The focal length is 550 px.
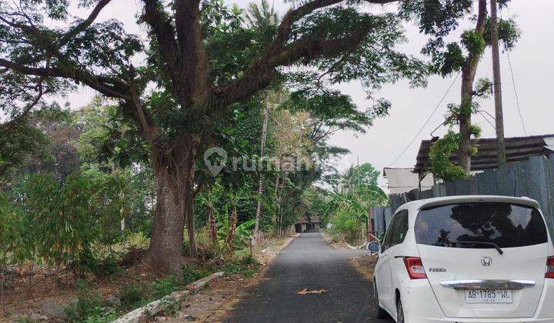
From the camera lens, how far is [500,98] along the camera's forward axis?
15148 millimetres

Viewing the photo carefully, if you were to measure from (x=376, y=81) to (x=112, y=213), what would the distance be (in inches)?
362

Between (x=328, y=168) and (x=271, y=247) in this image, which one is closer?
(x=271, y=247)

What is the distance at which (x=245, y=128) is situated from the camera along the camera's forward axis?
35250mm

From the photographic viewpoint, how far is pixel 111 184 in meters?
12.0

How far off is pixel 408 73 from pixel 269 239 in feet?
105

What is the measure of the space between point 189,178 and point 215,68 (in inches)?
160

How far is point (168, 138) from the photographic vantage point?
45.4 ft

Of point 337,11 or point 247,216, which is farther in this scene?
point 247,216

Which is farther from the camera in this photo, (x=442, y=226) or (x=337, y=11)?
(x=337, y=11)

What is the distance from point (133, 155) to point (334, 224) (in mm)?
27752

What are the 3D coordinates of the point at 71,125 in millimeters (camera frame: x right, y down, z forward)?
(-17769, -3100, 47281)

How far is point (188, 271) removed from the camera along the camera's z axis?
1457 centimetres

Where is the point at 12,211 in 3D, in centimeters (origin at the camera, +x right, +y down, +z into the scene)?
(-386, 73, 798)

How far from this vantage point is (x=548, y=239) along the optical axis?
225 inches

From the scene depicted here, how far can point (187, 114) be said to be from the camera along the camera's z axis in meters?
12.7

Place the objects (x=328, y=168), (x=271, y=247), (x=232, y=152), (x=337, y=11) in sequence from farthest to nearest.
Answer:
(x=328, y=168) > (x=271, y=247) > (x=232, y=152) > (x=337, y=11)

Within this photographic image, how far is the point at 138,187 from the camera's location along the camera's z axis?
42000 mm

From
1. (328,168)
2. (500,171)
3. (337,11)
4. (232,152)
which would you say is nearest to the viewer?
(500,171)

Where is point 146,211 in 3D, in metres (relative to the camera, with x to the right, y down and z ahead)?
(-9.19, 3.50, 38.47)

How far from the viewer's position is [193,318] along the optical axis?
888 cm

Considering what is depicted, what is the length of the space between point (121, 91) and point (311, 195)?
161ft

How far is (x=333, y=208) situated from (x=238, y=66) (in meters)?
35.1
